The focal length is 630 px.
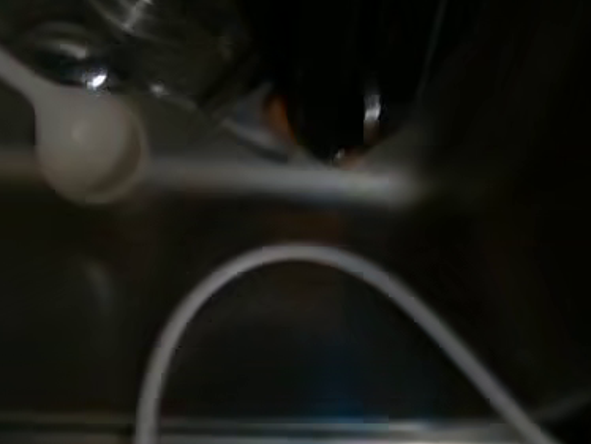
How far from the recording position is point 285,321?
1.385ft

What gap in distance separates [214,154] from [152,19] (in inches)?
4.26

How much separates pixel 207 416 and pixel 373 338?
12.0 cm

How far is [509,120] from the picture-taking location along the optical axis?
0.416 metres

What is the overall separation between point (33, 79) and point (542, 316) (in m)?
0.363

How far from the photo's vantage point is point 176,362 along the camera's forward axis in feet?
1.302

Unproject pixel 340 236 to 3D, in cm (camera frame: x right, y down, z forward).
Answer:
(3.2, 1.0, 45.5)

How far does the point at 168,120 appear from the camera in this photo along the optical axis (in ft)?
1.465

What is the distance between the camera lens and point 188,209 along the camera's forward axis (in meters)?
0.458

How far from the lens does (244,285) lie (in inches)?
17.07

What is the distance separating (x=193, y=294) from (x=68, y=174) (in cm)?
12.5

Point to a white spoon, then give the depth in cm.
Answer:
[90,150], 43.2 cm

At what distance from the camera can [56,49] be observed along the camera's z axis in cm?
40.7

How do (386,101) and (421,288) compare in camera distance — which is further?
(421,288)

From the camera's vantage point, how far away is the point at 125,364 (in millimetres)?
392

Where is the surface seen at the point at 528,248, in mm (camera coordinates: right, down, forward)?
(152, 18, 409)

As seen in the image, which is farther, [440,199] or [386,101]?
[440,199]
